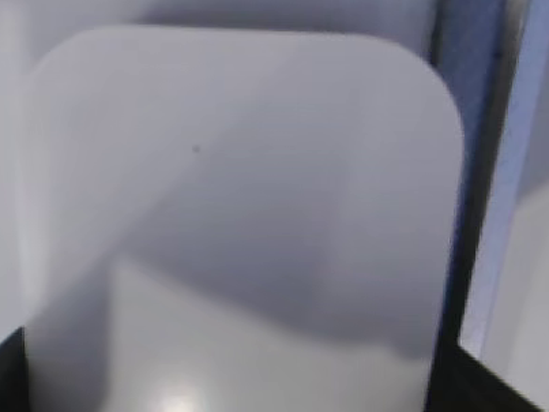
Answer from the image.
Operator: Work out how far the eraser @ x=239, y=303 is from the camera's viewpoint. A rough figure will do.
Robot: That's 10 centimetres.
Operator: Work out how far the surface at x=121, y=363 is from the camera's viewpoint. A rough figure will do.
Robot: That's 10 centimetres.
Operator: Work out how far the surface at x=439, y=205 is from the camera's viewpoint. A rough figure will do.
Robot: That's 10 centimetres.
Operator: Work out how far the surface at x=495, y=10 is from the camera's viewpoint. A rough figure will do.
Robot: That's 12 centimetres.
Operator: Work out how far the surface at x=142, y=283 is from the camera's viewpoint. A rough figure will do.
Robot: That's 10 centimetres.
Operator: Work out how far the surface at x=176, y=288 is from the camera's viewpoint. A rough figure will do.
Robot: That's 10 centimetres.
